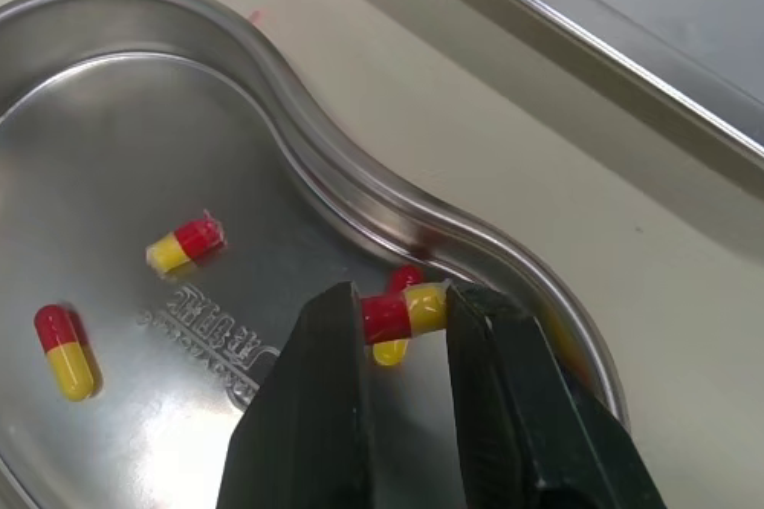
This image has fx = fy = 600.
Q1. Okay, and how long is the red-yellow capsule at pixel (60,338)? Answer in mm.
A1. 24 millimeters

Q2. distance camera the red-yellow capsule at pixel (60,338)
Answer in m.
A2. 0.139 meters

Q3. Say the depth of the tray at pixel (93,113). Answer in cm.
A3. 15.7 centimeters

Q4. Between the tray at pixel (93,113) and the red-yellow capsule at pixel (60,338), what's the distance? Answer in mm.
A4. 59 millimeters

